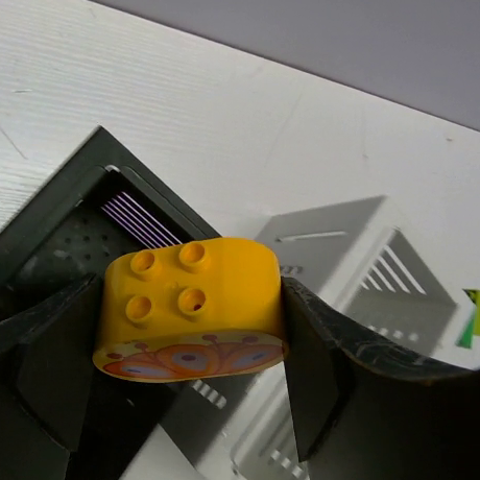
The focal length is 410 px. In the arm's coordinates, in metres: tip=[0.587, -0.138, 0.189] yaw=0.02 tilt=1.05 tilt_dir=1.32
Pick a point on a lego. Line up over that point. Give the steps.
Lego: pixel (191, 309)
Spot straight below the gripper: (191, 285)
Gap right in the picture ≈ -0.013 m
Gap up in the picture ≈ -0.007 m
Picture right, in the arm's axes = (cos(yaw), sin(yaw)) = (cos(0.02), sin(0.02)) = (1.000, 0.020)
Picture up, in the arm's axes = (-sin(yaw), cos(yaw)) = (-0.020, 1.000)
Move = gap right × picture right + gap up × picture up = -0.013 × (1.000, 0.020) + (-0.007) × (-0.020, 1.000) = (-0.013, -0.007) m
Goal = tip + move = (0.587, -0.138) + (-0.013, -0.007) = (0.574, -0.145) m
Length of the move = √((-0.013)² + (-0.007)²) = 0.015 m
Lined up already (within 0.02 m)? 0.015 < 0.02, so yes
